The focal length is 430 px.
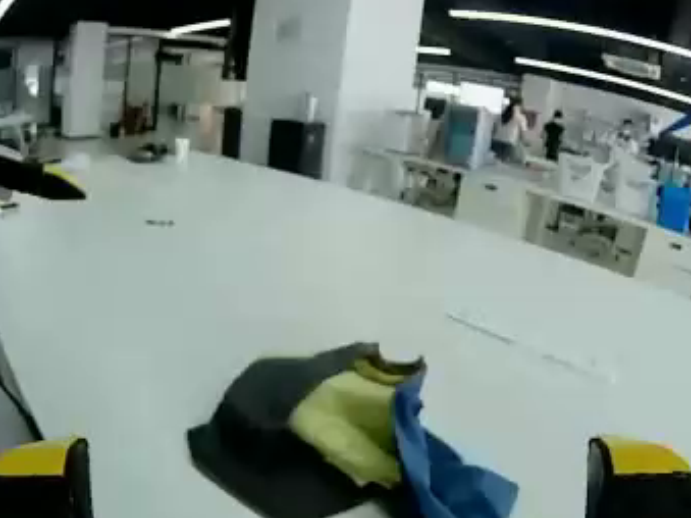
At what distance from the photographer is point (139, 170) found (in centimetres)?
145.6

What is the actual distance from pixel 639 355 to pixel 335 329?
52.1 cm

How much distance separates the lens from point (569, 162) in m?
2.22

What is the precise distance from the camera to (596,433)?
16.63 inches

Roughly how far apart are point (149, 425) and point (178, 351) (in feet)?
0.44

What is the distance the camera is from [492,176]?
2.46 metres

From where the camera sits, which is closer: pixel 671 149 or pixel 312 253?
pixel 312 253

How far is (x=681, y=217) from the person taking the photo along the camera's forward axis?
190.6 cm

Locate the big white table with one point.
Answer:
[306,253]

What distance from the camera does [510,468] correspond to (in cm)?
37.4

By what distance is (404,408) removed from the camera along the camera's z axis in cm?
35.2

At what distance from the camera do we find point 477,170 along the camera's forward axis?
2520mm

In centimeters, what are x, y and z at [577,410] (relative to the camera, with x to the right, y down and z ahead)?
(29.2, 19.1, 46.3)

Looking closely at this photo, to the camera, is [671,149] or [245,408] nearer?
[245,408]

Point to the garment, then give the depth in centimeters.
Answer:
(347, 447), 35.4 centimeters

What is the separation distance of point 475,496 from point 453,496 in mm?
19

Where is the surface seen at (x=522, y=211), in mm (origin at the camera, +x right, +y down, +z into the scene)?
(1078, -289, 2466)

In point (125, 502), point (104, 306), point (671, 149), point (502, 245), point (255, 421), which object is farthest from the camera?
point (671, 149)

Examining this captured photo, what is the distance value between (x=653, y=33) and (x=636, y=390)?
516.9 centimetres
